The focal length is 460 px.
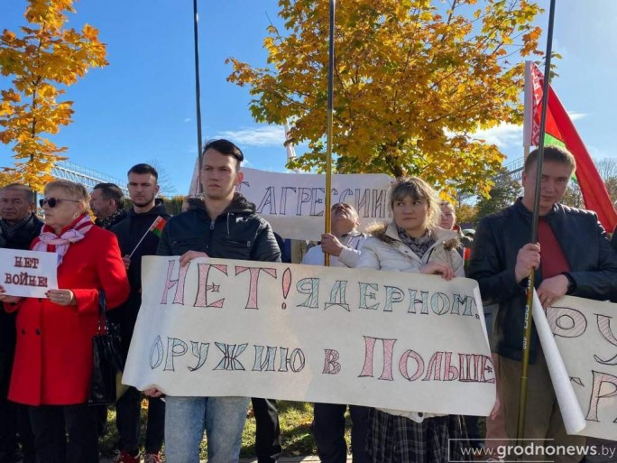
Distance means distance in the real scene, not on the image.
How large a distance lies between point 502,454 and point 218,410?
1.55 metres

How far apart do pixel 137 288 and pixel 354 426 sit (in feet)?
6.19

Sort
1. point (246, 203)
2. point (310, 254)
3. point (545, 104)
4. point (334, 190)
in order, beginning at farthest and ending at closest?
point (334, 190) > point (310, 254) > point (246, 203) > point (545, 104)

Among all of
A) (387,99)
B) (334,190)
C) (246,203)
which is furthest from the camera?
(387,99)

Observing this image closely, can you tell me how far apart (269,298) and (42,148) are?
13.7ft

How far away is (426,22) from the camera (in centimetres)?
652

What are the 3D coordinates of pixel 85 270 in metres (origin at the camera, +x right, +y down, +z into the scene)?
(-1.36, 0.24, 2.78)

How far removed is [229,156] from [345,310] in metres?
1.04

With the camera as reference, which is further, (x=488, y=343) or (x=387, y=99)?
(x=387, y=99)

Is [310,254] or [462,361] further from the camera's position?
[310,254]

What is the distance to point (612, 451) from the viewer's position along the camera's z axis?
3.43m

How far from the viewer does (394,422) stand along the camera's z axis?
2.32 m

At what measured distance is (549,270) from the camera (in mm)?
2385

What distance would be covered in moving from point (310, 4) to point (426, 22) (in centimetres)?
170

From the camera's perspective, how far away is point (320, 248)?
3.70 m

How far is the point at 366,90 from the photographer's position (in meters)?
5.93

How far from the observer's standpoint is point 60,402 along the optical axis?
268 cm

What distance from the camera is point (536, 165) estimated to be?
2375mm

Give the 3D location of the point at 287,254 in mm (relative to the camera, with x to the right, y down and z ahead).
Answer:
(-234, 259, 5031)

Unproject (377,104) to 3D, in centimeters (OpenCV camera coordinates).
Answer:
(88, -162, 581)

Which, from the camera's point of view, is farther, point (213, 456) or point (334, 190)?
point (334, 190)

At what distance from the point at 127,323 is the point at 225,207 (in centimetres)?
155

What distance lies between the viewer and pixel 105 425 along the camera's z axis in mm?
4023
